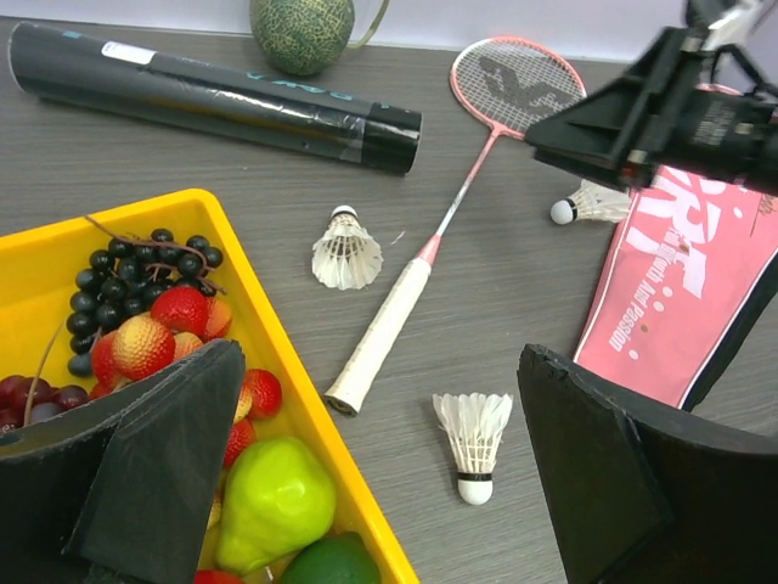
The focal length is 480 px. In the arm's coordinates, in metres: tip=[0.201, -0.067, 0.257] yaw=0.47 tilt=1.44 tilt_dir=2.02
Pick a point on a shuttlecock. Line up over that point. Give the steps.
Shuttlecock: pixel (474, 419)
Going straight down, the gripper lands at: (321, 475)
Offset right in the picture ~ 0.118 m
Offset up in the picture ~ 0.051 m
Picture right, in the arm's axes = (cos(yaw), sin(yaw)) = (cos(0.47), sin(0.47)) = (0.892, 0.453)
Picture up, in the arm's axes = (-sin(yaw), cos(yaw)) = (-0.453, 0.892)
Move = offset right * picture right + offset up * picture up = 0.118 * (0.892, 0.453) + 0.051 * (-0.453, 0.892) = (0.082, 0.099) m
Goal = tip + move = (0.201, -0.067) + (0.082, 0.099) = (0.283, 0.032) m
Length of the move = sqrt(0.082**2 + 0.099**2) = 0.129 m
Lined up before the move (within 0.02 m)? 0.129 >= 0.02, so no
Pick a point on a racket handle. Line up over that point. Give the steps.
Racket handle: pixel (347, 394)
Going straight down, the gripper lands at: (321, 475)
Offset right in the picture ~ 0.019 m
Offset up in the picture ~ 0.068 m
Picture right, in the arm's axes = (cos(yaw), sin(yaw)) = (cos(0.47), sin(0.47)) = (0.892, 0.453)
Picture up, in the arm's axes = (-sin(yaw), cos(yaw)) = (-0.453, 0.892)
Move = offset right * picture right + offset up * picture up = 0.019 * (0.892, 0.453) + 0.068 * (-0.453, 0.892) = (-0.014, 0.069) m
Goal = tip + move = (0.201, -0.067) + (-0.014, 0.069) = (0.187, 0.002) m
Length of the move = sqrt((-0.014)**2 + 0.069**2) = 0.070 m
Lined up before the move (within 0.02 m)? 0.070 >= 0.02, so no
